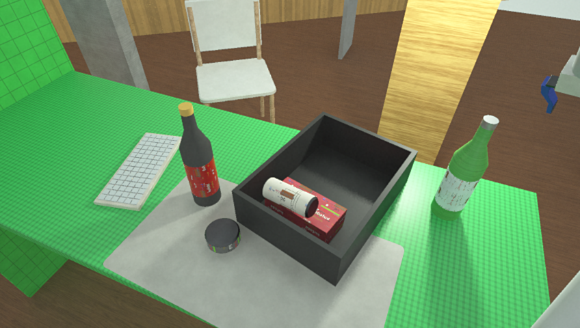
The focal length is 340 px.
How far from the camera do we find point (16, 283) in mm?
1488

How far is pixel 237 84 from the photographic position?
202.7 centimetres

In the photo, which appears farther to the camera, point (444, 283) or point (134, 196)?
point (134, 196)

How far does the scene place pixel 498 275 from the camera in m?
0.793

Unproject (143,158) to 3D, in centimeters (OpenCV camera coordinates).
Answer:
(-44.3, -1.8, 104.4)

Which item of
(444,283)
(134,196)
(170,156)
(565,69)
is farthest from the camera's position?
(170,156)

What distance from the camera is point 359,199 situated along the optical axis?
0.948 meters

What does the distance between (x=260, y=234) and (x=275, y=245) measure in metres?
0.050

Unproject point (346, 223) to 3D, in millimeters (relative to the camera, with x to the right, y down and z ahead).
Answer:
(146, 155, 890)

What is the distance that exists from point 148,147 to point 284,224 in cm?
56.9

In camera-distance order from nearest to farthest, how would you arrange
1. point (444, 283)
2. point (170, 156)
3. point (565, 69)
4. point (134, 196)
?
point (565, 69) → point (444, 283) → point (134, 196) → point (170, 156)

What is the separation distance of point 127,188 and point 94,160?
200 millimetres

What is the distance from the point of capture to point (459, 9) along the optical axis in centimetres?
135.7

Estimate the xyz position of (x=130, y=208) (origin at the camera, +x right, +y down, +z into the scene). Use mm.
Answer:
(-425, 119, 917)

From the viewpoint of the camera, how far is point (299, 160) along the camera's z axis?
1025mm

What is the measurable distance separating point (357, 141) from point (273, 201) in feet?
1.082

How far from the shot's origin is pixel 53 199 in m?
0.946

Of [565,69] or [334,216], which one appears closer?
[565,69]

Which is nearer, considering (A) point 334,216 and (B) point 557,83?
(B) point 557,83

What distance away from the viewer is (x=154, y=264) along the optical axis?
807 millimetres

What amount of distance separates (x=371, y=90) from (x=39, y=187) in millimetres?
2408

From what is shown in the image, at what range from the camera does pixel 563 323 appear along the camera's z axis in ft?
1.499

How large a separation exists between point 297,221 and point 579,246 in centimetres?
178.2
